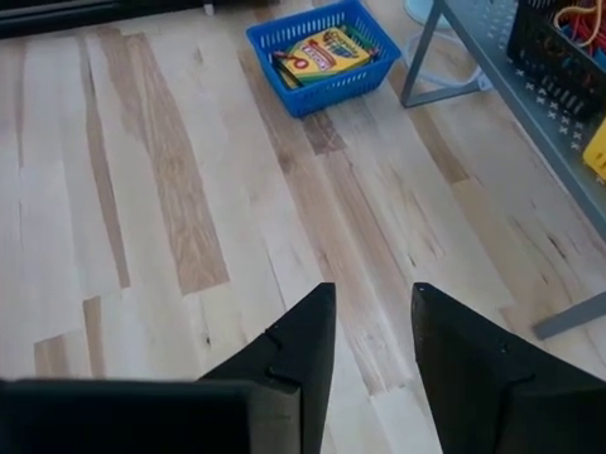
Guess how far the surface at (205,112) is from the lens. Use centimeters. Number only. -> 50.3
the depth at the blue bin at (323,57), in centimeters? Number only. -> 49.3
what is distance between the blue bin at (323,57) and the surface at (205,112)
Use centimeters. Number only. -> 15.8
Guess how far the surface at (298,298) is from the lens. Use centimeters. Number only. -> 40.2
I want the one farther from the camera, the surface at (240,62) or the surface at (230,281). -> surface at (240,62)
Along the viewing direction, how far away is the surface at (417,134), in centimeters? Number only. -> 49.4
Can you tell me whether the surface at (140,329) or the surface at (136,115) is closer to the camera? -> surface at (140,329)
